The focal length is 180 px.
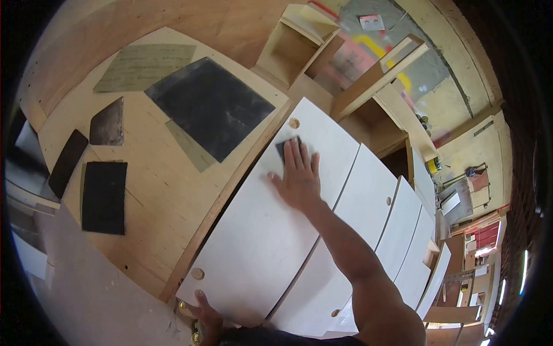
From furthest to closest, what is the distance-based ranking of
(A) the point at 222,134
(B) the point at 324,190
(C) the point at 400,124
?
(C) the point at 400,124, (B) the point at 324,190, (A) the point at 222,134

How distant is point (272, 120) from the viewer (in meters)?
0.44

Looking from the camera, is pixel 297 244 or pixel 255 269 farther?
pixel 297 244

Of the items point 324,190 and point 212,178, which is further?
point 324,190

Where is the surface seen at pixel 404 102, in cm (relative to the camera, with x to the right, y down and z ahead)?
(129.6, -69.5, 136.7)

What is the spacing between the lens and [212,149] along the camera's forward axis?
34.4cm

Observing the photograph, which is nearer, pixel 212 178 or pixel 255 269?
pixel 212 178

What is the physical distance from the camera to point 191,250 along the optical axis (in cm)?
26.1

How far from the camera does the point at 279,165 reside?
1.433 ft

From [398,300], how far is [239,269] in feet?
1.14

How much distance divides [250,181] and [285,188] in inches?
3.28

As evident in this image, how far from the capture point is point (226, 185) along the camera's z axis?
1.084 ft

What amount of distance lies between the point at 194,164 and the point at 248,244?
0.685ft

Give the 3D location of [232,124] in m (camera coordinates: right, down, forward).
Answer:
(-0.101, -0.103, 0.380)

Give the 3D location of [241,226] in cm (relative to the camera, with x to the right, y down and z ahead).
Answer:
(-8.0, 12.4, 37.2)

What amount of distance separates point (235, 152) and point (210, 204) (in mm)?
120

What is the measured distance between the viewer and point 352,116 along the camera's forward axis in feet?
7.71

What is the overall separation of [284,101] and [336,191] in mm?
299

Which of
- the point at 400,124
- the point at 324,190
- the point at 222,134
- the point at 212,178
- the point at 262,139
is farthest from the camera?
the point at 400,124

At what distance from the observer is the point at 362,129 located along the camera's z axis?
2.22 metres

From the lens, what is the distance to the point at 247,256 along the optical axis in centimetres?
36.6

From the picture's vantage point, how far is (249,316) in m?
0.34

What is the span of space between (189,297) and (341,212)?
0.47 meters
